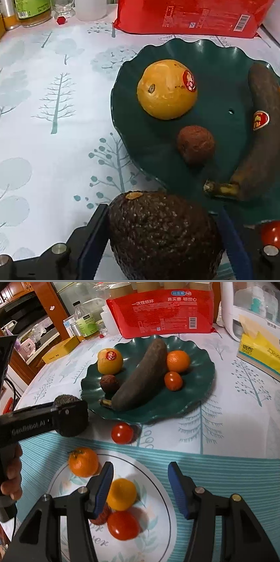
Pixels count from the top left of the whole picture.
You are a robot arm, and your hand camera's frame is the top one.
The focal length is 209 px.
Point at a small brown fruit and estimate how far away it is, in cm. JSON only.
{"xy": [195, 145], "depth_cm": 15.7}
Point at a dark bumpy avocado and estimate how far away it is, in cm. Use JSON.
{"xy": [163, 242], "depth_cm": 8.7}
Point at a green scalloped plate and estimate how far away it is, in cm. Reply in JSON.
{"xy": [231, 62], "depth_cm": 25.8}
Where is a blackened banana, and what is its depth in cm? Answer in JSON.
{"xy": [269, 130], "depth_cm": 15.8}
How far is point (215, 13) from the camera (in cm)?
27.8
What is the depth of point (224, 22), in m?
0.30
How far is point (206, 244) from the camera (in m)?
0.09
